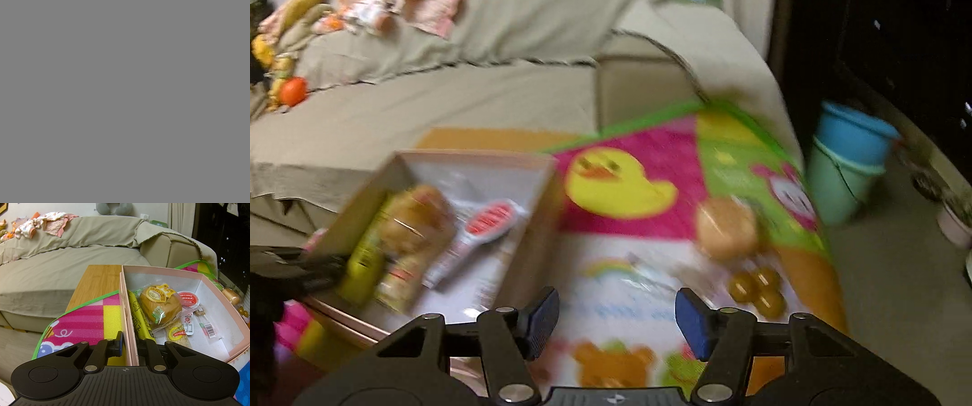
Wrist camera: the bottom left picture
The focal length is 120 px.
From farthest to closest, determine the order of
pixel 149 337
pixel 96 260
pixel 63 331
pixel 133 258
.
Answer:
pixel 133 258, pixel 96 260, pixel 63 331, pixel 149 337

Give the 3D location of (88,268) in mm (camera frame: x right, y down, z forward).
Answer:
(-126, -129, 367)

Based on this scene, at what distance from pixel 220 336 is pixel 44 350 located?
0.305 m

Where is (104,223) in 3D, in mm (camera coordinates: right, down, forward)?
(-170, -666, 765)

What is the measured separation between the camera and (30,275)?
1.523 feet

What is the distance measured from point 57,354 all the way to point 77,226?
1028 mm

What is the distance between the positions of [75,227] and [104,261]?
0.543 meters

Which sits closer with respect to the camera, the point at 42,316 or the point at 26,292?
the point at 26,292

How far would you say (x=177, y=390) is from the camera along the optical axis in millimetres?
40

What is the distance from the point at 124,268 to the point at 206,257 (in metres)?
0.397

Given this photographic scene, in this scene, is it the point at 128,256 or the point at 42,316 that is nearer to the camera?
the point at 42,316

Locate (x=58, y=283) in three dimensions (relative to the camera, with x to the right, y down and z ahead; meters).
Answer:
(-0.288, -0.100, 0.441)

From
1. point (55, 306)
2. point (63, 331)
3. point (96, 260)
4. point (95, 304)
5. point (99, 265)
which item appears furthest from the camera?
point (96, 260)

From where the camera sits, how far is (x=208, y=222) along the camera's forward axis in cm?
53.0

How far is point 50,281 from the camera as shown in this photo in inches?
17.55

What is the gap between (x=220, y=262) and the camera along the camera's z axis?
167.7 centimetres

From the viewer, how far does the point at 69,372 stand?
0.171ft

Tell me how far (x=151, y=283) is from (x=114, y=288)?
0.094m

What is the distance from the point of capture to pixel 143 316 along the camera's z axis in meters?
0.161

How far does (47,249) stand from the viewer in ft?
2.615

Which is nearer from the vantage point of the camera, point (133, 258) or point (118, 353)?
point (118, 353)

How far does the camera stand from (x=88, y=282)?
0.295 m

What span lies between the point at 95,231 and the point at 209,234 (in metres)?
0.908
